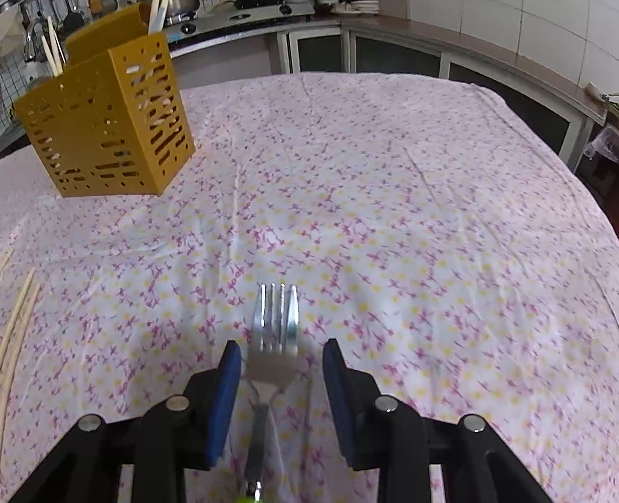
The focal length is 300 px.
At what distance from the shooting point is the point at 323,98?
337 mm

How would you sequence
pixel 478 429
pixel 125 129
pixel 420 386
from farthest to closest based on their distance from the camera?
pixel 125 129
pixel 420 386
pixel 478 429

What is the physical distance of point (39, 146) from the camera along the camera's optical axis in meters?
0.20

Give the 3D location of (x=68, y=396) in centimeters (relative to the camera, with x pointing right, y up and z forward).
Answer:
(-13.9, -8.4, 11.7)

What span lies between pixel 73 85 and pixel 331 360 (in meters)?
0.26

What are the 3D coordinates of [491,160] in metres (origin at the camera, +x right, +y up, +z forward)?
(0.178, 0.089, 0.244)

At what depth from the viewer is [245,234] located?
0.19 m

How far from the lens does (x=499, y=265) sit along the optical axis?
165mm

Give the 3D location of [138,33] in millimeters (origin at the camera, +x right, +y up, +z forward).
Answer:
(-146, 201, 184)

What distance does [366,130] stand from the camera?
27.7cm

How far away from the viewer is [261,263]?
0.18 metres

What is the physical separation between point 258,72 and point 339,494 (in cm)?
134.5

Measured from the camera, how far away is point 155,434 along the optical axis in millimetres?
58

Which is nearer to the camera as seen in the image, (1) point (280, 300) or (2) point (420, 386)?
(2) point (420, 386)

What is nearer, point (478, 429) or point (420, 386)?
point (478, 429)

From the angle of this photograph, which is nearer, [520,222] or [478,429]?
[478,429]

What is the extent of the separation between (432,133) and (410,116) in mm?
42

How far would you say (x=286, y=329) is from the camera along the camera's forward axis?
0.485 feet

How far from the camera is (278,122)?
29.7 cm

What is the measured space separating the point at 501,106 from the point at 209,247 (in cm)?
44.3

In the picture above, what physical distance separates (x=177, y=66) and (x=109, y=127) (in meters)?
0.95

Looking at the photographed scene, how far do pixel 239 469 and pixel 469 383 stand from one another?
11.4cm

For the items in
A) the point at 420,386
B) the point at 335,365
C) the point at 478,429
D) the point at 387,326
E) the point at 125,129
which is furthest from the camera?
the point at 125,129
